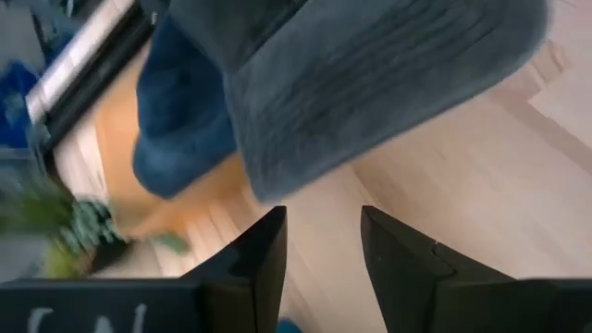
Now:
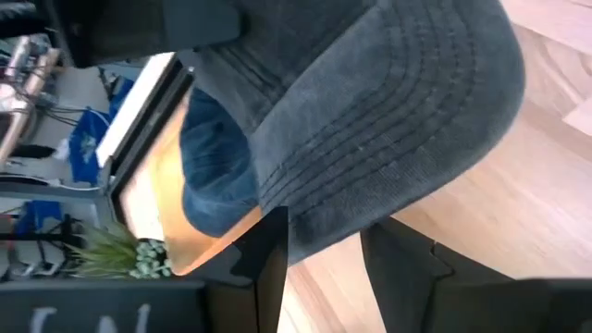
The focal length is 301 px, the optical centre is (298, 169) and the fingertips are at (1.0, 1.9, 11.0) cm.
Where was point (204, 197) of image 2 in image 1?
[163, 148]
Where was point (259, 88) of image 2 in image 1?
[265, 5]
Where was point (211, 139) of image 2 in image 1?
[174, 87]
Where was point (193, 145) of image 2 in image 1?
[153, 92]
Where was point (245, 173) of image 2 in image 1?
[215, 120]
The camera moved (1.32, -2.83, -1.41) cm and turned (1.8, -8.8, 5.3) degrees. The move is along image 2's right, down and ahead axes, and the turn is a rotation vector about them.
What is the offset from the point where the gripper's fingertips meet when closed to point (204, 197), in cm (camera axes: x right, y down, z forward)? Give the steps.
Same point in image 1: (163, 148)
Lens distortion: small
With the camera's turn undone = (163, 148) rotated by (-1.8, 8.8, -5.3) degrees = (215, 168)
Parallax in y = 168 - 197 = -29 px
Pixels from centre = 168 - 169 = -1 px
Depth = (focal length * move down - pixels from centre * move ahead) / parallax = (301 * (-2.83) - (-1) * (-1.41)) / (-29) = (-851.83 - 1.41) / (-29) = -853.24 / (-29) = 29.4 cm
Right of the camera = (x - centre x) * depth / focal length = (204 - 298) * 29.4 / 301 = -9.2 cm
Down from the camera = (y - centre y) * depth / focal length = (197 - 169) * 29.4 / 301 = 2.7 cm
Offset = (right, down, depth) - fingertips = (-9.2, 2.7, 29.4) - (1.0, 1.9, 11.0) = (-10.2, 0.8, 18.4) cm
Between the fingers? no
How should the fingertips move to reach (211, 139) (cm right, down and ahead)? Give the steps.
Same point in image 1: (174, 87)
Lens distortion: small
With the camera's turn undone = (174, 87) rotated by (-1.8, 8.8, -5.3) degrees = (220, 110)
Parallax in y = 110 - 139 = -29 px
Pixels from centre = 110 - 169 = -59 px
Depth = (focal length * move down - pixels from centre * move ahead) / parallax = (301 * (-2.83) - (-59) * (-1.41)) / (-29) = (-851.83 - 83.19) / (-29) = -935.02 / (-29) = 32.2 cm
Right of the camera = (x - centre x) * depth / focal length = (211 - 298) * 32.2 / 301 = -9.3 cm
Down from the camera = (y - centre y) * depth / focal length = (139 - 169) * 32.2 / 301 = -3.2 cm
Offset = (right, down, depth) - fingertips = (-9.3, -3.2, 32.2) - (1.0, 1.9, 11.0) = (-10.3, -5.1, 21.2) cm
Between the fingers? no
